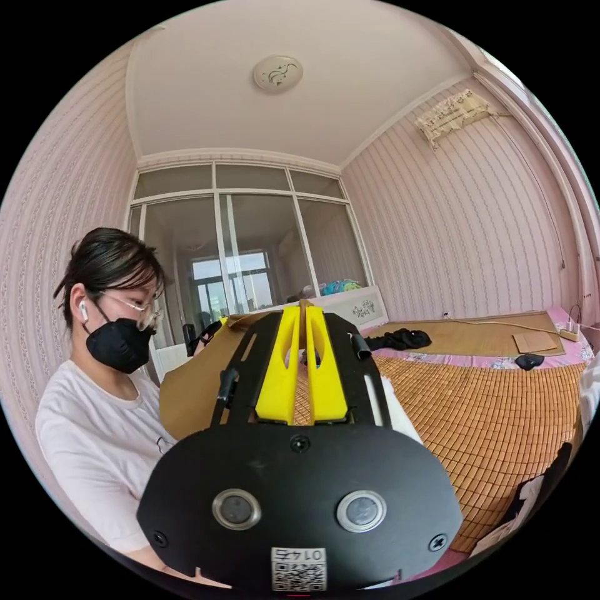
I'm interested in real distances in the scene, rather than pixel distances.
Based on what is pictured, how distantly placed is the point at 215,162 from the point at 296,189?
1076mm

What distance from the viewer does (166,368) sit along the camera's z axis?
1.242 meters

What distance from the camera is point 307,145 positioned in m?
1.745

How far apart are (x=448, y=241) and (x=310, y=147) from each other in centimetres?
203.2

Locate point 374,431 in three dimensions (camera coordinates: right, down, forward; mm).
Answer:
(23, 40, 45)

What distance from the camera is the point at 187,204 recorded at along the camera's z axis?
1.432 m

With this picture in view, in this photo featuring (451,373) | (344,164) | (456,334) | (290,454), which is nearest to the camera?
(290,454)

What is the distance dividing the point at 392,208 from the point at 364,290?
107.6 cm

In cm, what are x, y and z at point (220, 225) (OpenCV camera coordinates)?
(-82.4, -80.9, 157.2)

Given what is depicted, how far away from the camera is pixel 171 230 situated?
139.0cm

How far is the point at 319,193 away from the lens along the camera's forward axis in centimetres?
216.2

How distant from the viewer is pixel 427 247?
153.6 centimetres

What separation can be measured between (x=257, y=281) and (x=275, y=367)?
1.824 metres

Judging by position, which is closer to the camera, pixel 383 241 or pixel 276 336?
pixel 276 336

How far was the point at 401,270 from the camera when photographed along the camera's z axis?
189.0 cm

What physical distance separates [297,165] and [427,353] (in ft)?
8.574

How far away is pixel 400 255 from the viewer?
1847 mm

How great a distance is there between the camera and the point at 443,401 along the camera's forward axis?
52.8 cm

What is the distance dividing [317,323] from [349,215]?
2643mm

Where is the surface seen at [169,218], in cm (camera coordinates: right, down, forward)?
(-134.8, -88.1, 136.3)

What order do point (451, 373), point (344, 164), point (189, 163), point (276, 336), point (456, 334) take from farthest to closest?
point (344, 164), point (189, 163), point (456, 334), point (451, 373), point (276, 336)

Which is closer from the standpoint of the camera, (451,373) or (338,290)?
(451,373)

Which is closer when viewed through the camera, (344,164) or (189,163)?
(189,163)
